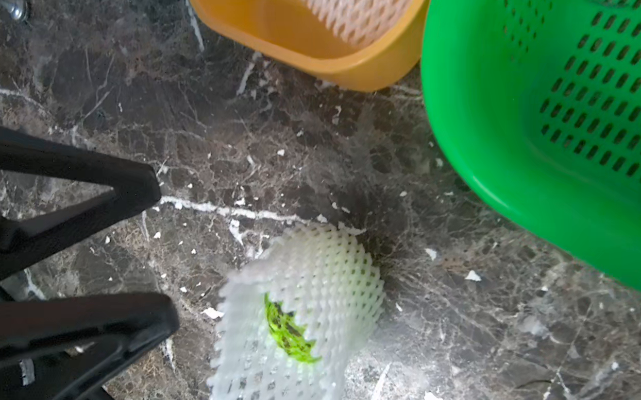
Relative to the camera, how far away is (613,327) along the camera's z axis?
173mm

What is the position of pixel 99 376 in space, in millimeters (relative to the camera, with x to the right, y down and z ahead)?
(-59, 44, 91)

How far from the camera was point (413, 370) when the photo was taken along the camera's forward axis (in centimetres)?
21.6

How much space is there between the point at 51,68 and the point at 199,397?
36.8 cm

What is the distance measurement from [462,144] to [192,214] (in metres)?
0.247

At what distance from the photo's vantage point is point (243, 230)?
28.3 cm

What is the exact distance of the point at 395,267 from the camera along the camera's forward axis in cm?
22.7

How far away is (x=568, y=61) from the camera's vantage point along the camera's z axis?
193 millimetres

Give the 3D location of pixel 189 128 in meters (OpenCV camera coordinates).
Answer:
(-0.114, -0.056, 0.316)

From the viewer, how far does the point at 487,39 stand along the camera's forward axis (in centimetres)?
14.2

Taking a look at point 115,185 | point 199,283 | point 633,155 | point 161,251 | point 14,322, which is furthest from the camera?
point 161,251

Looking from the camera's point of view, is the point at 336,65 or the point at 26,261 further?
the point at 336,65

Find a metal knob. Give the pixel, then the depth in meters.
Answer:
(17,9), 0.429 meters

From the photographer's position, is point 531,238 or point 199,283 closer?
point 531,238

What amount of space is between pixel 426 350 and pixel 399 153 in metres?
0.122

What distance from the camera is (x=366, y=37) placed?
21.5cm

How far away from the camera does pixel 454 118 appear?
12.8 centimetres

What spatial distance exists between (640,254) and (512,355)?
0.116 m
